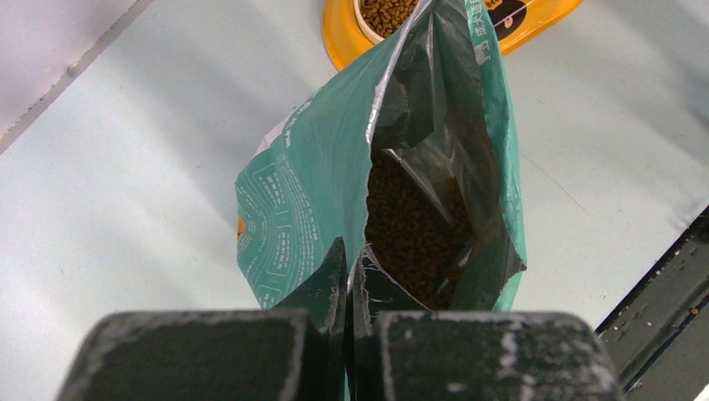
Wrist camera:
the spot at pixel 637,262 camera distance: 17 in
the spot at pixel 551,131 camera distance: 17 in
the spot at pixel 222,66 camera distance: 19 in
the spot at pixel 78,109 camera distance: 19 in
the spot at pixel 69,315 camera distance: 18 in
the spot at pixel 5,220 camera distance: 18 in
